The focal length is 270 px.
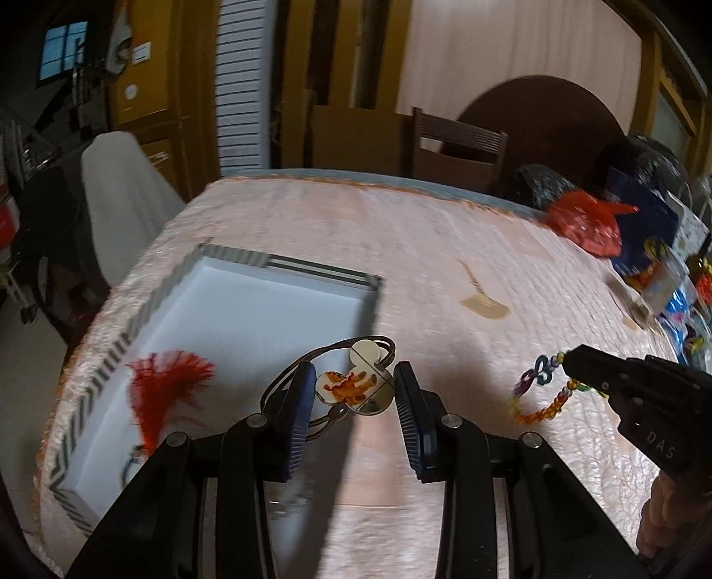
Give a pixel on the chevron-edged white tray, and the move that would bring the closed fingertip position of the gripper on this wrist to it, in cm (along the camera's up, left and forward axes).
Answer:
(285, 267), offset (6.9, 7.7, 15.9)

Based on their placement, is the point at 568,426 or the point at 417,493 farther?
the point at 568,426

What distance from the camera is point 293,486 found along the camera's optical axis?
0.522 feet

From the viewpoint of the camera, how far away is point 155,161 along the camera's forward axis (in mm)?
782

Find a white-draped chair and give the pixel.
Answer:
(120, 196)

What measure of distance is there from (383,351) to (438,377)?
13.8cm

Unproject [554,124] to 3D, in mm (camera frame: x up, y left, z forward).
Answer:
(798, -902, 803)

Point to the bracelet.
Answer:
(541,408)

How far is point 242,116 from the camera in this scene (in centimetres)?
81.8

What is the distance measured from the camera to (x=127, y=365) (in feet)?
0.627

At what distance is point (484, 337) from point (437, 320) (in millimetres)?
59

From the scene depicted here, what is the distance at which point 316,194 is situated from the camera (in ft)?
1.607

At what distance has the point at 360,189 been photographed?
528 mm

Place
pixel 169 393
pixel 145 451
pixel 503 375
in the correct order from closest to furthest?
pixel 145 451 → pixel 169 393 → pixel 503 375

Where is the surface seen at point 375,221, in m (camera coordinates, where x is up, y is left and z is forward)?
(0.129, -0.031, 0.438)

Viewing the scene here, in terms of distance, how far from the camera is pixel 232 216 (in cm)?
41.1

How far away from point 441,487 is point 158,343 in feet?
0.957

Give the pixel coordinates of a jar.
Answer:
(650,294)

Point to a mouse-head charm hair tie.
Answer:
(356, 385)

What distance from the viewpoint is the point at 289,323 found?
26.7cm

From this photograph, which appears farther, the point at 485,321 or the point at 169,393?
the point at 485,321

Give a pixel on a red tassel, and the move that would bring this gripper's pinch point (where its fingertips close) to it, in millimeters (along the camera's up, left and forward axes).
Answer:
(165,388), offset (-45, 171, 62)

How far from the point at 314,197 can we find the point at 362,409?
1.452ft
